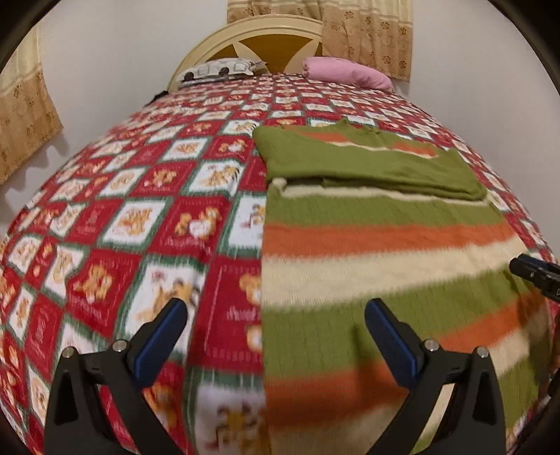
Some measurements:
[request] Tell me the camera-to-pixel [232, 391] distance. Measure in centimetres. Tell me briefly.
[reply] Estimated at 11.1 cm.
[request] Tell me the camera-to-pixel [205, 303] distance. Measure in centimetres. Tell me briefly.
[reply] Estimated at 15.3 cm.
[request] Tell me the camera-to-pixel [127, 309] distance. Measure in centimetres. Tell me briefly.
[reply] Estimated at 14.9 cm.
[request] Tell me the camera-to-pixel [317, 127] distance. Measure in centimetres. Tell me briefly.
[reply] Estimated at 37.5 cm.
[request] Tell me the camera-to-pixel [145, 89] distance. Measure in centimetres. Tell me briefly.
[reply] Estimated at 139.3 cm.
